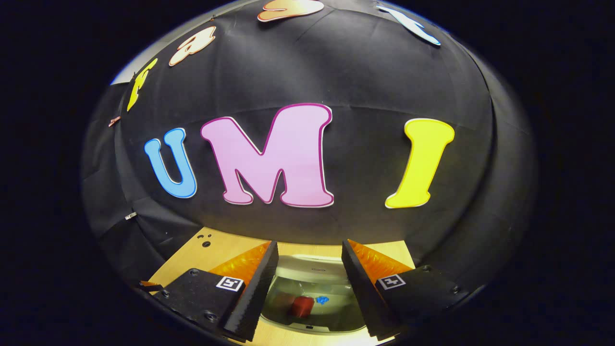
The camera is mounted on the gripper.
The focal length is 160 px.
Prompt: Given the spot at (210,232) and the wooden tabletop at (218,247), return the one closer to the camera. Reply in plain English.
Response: Between the spot at (210,232) and the wooden tabletop at (218,247), the one that comes first in depth is the wooden tabletop at (218,247).

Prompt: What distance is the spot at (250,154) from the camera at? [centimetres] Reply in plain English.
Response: The estimated depth of the spot at (250,154) from the camera is 35.3 centimetres.

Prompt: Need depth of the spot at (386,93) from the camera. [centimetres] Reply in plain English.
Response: From the viewpoint of this photo, the spot at (386,93) is 24.7 centimetres away.

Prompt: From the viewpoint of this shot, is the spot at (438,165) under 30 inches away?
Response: Yes

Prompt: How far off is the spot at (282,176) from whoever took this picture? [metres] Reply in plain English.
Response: Measured from the camera, the spot at (282,176) is 0.373 metres away.

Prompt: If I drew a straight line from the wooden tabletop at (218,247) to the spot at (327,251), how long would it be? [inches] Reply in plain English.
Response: The actual distance between the wooden tabletop at (218,247) and the spot at (327,251) is close to 20.6 inches.

